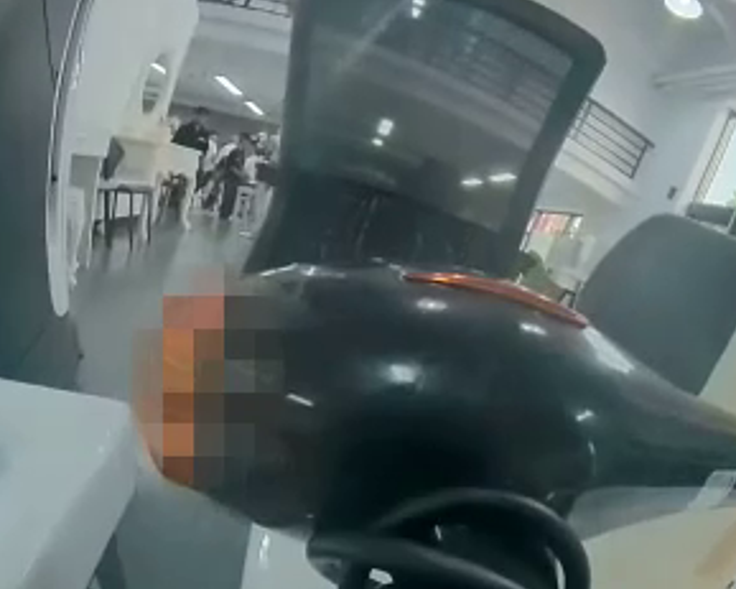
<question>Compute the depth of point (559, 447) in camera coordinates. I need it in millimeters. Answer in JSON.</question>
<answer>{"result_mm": 82}</answer>
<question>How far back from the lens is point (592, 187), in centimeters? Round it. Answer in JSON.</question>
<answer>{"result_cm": 567}</answer>
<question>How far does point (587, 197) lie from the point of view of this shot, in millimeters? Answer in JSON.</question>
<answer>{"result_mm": 5961}</answer>
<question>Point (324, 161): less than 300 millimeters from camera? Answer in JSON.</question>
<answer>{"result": false}</answer>
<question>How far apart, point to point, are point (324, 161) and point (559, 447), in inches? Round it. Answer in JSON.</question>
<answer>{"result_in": 28}</answer>
